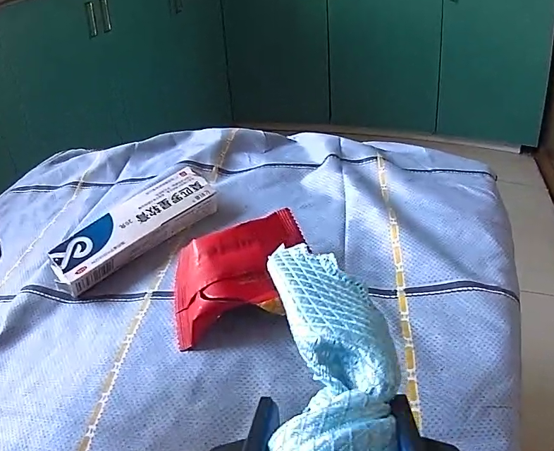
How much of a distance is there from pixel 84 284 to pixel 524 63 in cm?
161.9

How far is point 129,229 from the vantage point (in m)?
0.30

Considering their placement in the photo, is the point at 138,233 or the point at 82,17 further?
the point at 82,17

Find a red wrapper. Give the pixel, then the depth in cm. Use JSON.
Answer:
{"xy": [230, 280], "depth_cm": 23.0}

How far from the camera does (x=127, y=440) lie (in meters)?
0.18

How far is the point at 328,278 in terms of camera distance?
12.8cm

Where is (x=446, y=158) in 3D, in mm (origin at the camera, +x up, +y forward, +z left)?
(70, 402, -163)

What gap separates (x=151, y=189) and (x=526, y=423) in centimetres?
73.1

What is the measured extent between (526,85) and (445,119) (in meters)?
0.36

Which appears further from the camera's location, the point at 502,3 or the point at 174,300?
the point at 502,3

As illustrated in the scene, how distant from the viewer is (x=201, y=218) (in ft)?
1.10

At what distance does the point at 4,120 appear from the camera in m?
0.78

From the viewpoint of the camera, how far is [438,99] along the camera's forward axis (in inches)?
61.00

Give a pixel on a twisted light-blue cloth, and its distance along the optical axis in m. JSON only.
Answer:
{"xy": [342, 407], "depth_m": 0.094}

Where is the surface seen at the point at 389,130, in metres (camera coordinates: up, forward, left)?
(0.391, 1.679, -0.437)

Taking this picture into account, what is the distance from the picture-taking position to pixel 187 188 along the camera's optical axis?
0.33 meters

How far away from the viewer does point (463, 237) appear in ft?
0.93

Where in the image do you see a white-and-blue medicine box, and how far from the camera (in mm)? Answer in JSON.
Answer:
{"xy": [134, 234], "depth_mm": 297}

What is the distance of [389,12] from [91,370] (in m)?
1.57

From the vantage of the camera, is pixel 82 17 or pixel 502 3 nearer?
pixel 82 17
